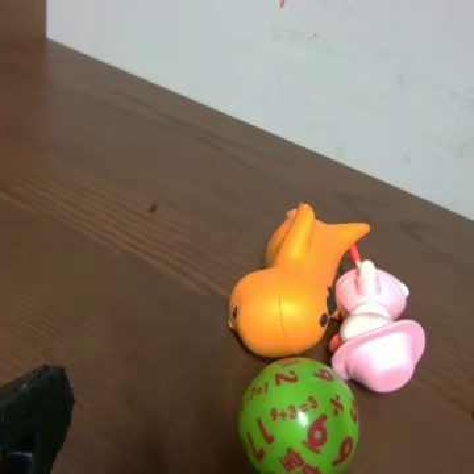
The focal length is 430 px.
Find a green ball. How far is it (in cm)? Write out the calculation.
Pixel: (299, 427)
Edge pixels: (238, 416), (357, 416)
Span in pixels = 357 - 238 = 119 px
Actual span ≈ 6.3 cm
Distance = focal length * actual span / span in pixels = 430 * 6.3 / 119 = 22.8 cm
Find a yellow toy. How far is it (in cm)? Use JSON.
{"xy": [282, 308], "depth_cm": 27.5}
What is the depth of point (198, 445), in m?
0.25
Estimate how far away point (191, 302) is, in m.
0.33
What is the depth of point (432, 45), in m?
0.51
